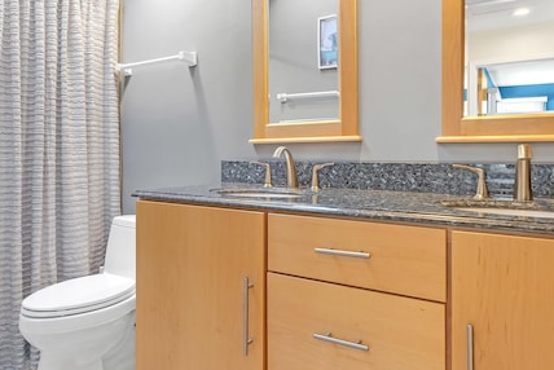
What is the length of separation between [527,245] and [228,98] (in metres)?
1.44

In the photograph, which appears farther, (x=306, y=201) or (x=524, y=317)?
(x=306, y=201)

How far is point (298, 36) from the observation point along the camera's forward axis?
1795mm

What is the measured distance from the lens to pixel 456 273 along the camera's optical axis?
0.94 metres

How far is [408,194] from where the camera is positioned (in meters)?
1.48

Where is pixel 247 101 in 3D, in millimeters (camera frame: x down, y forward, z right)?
(-389, 1932, -139)

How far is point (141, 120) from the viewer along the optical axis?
89.5 inches

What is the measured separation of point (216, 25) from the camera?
200 cm

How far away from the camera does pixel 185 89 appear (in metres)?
2.11

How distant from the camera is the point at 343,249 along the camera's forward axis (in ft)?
3.51

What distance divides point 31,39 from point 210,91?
0.85m

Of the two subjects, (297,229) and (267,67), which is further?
(267,67)

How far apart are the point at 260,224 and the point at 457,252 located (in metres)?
0.51

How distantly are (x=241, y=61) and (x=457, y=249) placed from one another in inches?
53.3

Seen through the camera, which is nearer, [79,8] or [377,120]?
[377,120]

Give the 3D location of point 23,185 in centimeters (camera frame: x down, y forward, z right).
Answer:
(0, 186, -117)

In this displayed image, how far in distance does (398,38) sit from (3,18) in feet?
5.40

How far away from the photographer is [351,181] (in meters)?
1.67

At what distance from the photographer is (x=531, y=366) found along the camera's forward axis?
34.3 inches

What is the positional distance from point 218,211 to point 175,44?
4.06 ft

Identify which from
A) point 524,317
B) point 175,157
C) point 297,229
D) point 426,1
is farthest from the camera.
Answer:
point 175,157

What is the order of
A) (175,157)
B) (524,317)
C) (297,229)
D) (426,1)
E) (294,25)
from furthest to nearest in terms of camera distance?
(175,157) → (294,25) → (426,1) → (297,229) → (524,317)

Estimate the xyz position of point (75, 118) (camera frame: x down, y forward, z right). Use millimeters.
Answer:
(-333, 2013, -1005)
